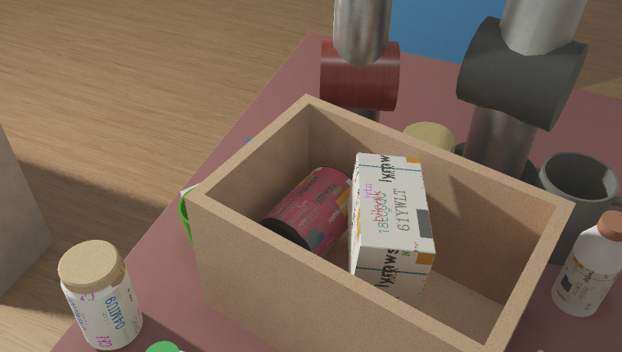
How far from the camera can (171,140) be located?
2.215 metres

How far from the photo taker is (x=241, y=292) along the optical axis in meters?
0.582

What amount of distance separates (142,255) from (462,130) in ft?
1.638

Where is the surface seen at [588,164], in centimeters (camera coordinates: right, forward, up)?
(32.3, 68.3, 1.3)

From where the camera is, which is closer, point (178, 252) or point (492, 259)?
point (492, 259)

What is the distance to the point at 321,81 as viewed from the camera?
687 mm

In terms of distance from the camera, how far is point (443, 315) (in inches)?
25.26

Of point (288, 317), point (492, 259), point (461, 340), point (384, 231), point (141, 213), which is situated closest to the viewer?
point (461, 340)

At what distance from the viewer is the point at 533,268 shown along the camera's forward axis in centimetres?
48.1

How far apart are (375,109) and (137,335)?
1.252ft

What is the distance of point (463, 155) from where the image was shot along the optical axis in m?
0.756

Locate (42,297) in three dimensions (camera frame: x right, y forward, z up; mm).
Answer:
(-789, 1687, -358)

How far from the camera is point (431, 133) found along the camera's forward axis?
0.665 metres

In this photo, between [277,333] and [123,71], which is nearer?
[277,333]

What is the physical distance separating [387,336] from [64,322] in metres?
1.412

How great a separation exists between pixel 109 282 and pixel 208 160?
31.3 centimetres

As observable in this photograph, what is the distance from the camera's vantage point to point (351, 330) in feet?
1.639
